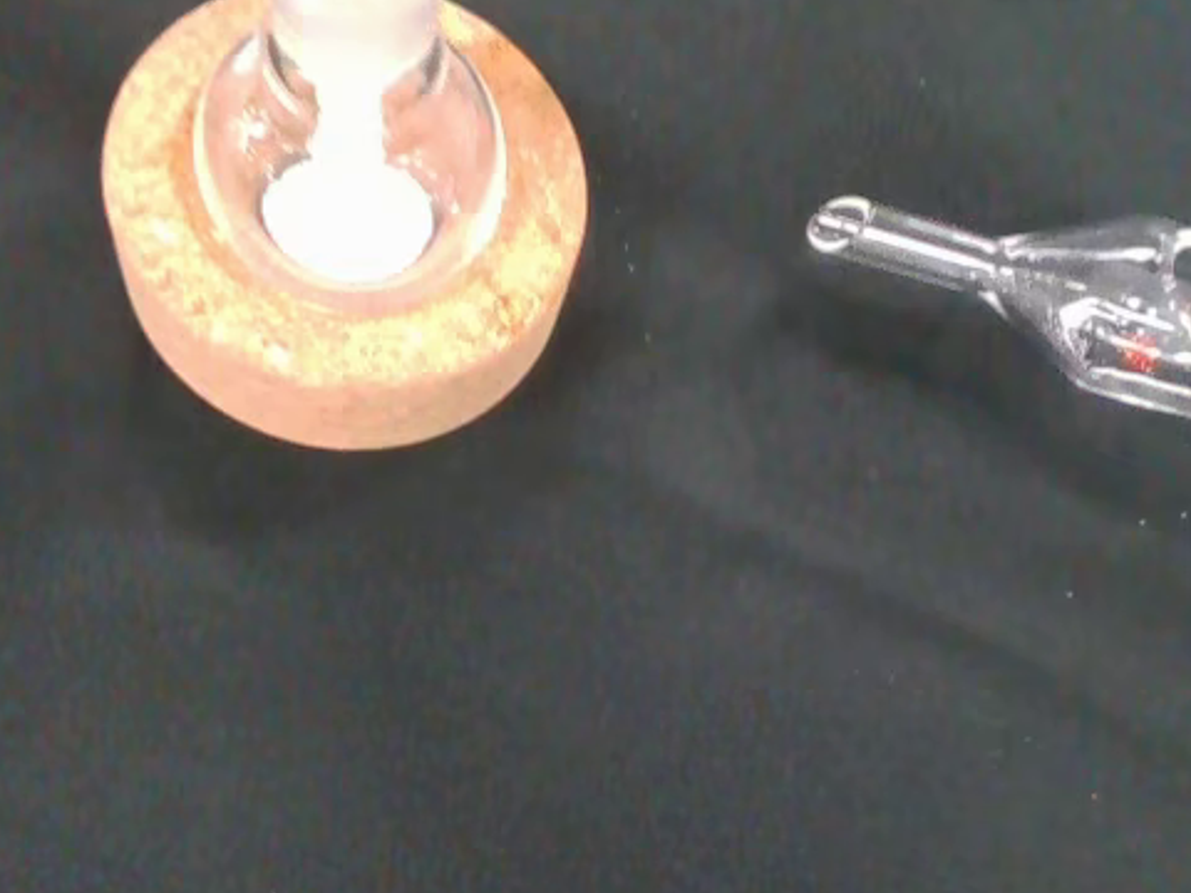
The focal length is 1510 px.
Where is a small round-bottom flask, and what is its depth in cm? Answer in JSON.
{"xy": [348, 142], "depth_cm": 23.4}
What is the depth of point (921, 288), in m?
0.305
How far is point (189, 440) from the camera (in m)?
0.261
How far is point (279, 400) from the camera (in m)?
0.250
